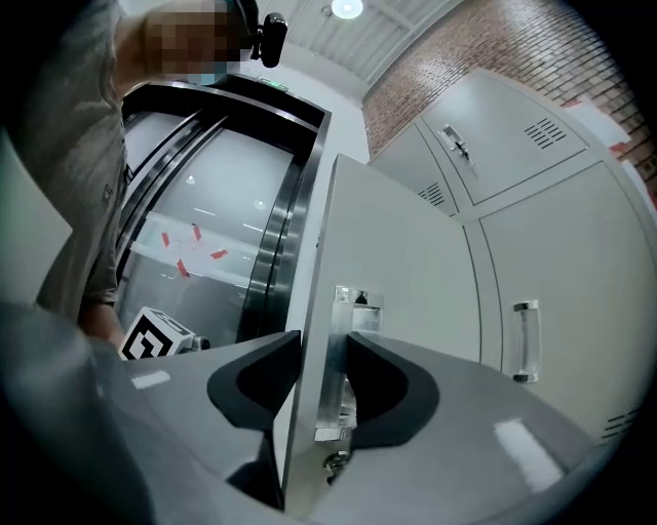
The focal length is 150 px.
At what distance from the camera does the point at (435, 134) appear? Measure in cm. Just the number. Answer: 30.9
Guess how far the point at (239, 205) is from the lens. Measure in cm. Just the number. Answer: 88.9
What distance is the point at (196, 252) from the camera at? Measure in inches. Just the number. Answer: 27.2
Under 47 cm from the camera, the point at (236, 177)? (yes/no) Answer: No.
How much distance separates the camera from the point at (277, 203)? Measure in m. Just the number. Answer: 1.008
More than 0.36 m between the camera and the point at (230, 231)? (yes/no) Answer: Yes.
